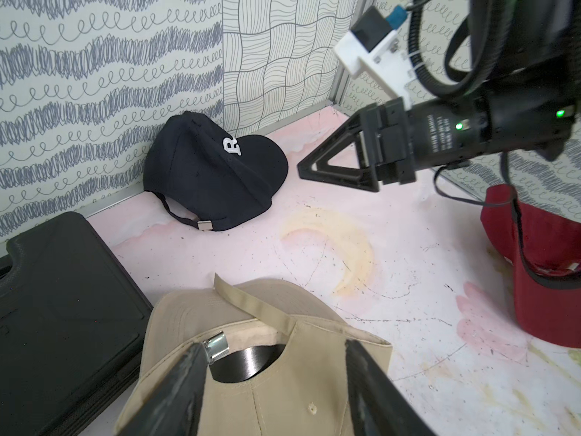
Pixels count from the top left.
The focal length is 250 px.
For the next grasp on the black plastic case at 33,318, shift left or shift right? Left
How much approach distance remains between the fingertips and the black plastic case at 33,318 (millimeters)? ~96 mm
